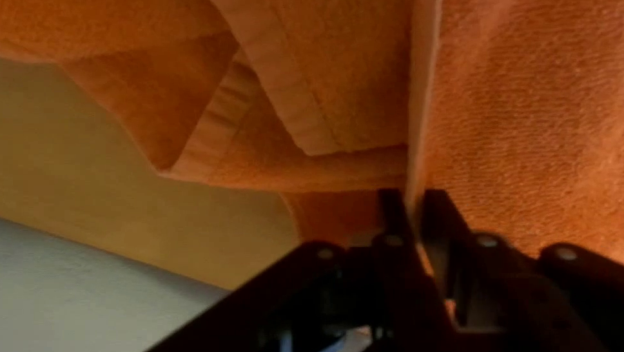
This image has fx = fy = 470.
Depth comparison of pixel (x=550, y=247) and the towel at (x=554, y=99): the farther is the towel at (x=554, y=99).
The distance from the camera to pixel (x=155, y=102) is 17.5 cm.
